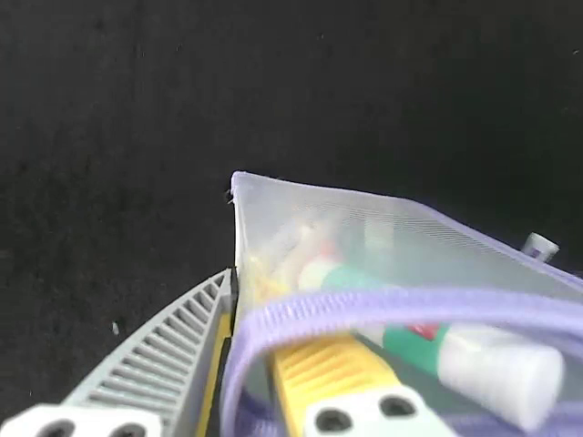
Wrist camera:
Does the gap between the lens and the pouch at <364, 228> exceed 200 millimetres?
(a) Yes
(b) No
a

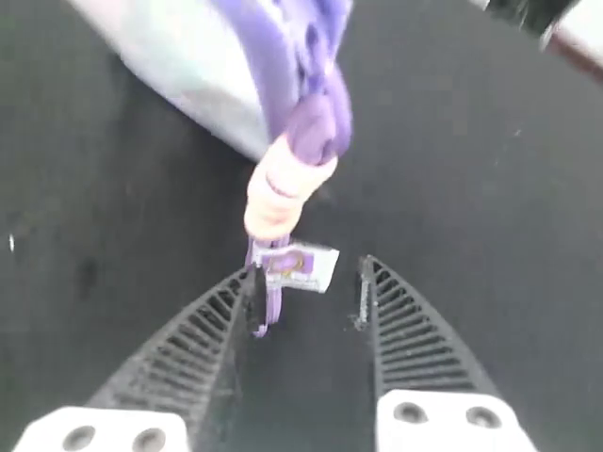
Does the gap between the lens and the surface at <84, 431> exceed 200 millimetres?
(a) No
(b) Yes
a

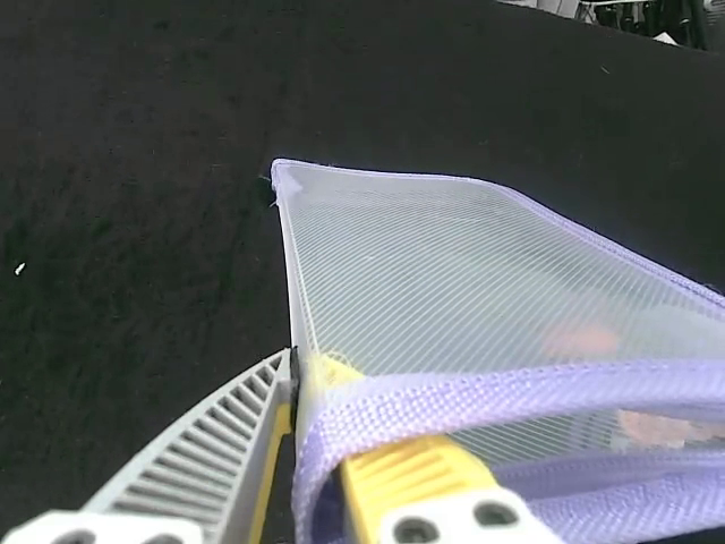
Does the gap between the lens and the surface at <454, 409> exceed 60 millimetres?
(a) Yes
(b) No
a

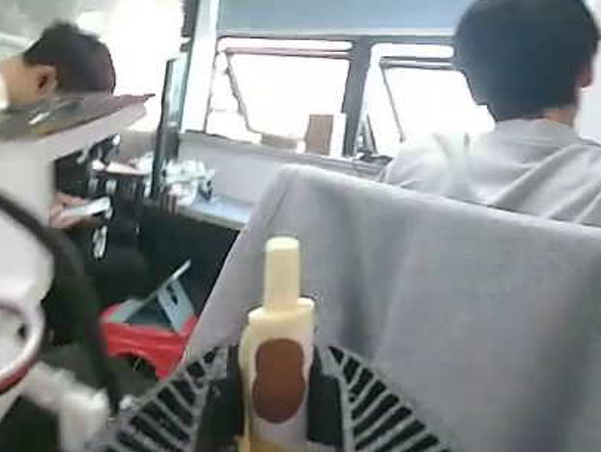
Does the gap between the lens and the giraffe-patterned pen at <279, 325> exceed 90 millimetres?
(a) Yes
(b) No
a

